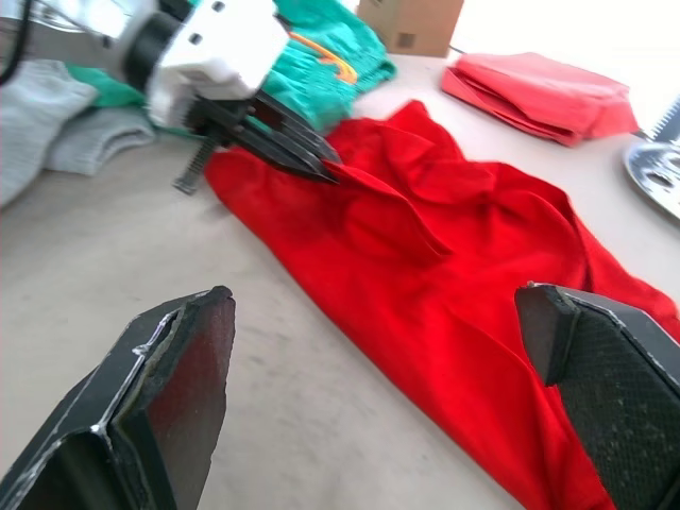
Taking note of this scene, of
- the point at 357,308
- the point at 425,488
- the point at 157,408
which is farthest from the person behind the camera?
the point at 357,308

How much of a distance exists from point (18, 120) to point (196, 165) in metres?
0.11

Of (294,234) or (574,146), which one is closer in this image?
(294,234)

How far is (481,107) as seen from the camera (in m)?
0.47

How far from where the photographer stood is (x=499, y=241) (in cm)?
29.1

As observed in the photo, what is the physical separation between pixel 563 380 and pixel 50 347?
0.20m

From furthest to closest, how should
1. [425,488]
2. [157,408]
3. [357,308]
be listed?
[357,308] → [425,488] → [157,408]

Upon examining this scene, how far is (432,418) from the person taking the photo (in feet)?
0.64

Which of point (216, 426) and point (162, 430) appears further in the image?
point (216, 426)

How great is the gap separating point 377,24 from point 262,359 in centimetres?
51.2

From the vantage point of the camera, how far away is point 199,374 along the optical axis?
0.07 meters

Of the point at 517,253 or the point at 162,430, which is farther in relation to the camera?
the point at 517,253

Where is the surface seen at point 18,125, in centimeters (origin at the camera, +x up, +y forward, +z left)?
(7.8, 25.2, 19.8)

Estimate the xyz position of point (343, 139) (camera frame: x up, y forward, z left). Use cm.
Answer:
(9.3, 34.5, -0.3)

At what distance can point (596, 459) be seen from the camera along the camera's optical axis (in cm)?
7.4

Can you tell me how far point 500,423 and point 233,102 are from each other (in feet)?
0.69

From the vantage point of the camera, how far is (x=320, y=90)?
1.106 feet

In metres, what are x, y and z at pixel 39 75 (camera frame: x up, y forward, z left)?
(0.115, 0.267, 0.196)

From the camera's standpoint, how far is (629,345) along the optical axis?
66 mm

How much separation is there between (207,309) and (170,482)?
2.9cm

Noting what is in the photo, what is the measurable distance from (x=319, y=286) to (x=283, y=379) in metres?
0.06

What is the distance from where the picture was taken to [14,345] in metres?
0.18

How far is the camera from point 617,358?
6.8 centimetres
